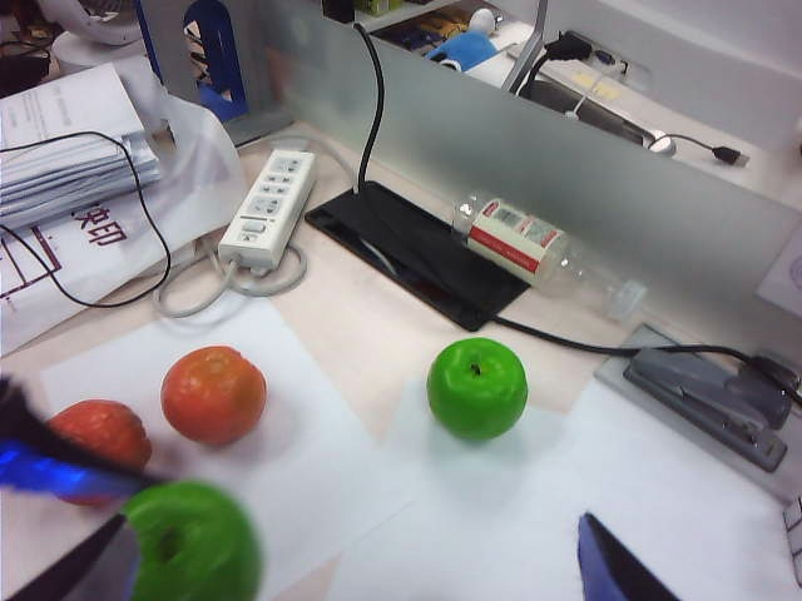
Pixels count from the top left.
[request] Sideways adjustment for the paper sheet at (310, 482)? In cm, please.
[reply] 7.4 to the left
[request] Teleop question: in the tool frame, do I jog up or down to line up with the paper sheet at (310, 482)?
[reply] down
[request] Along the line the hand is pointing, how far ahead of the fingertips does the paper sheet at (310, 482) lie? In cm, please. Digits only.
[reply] 24.5
